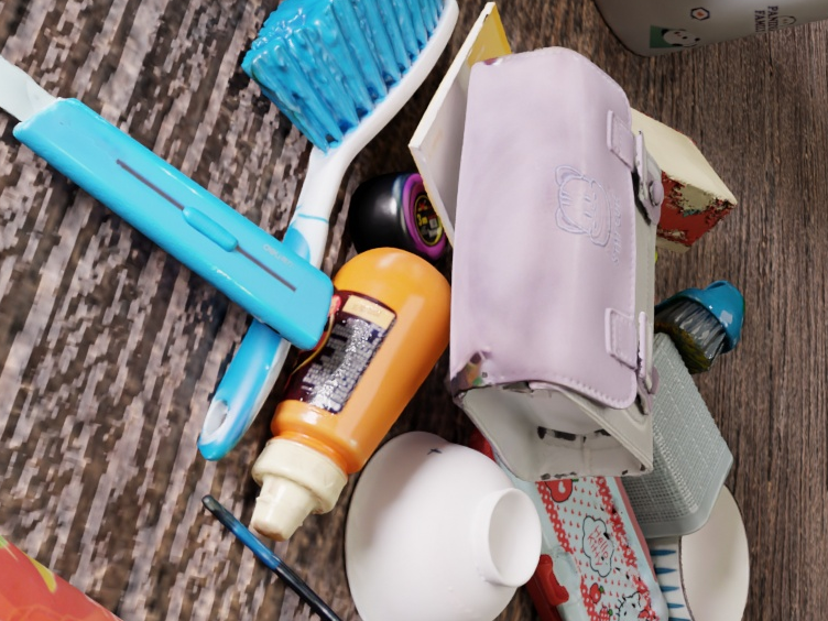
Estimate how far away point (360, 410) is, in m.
0.45
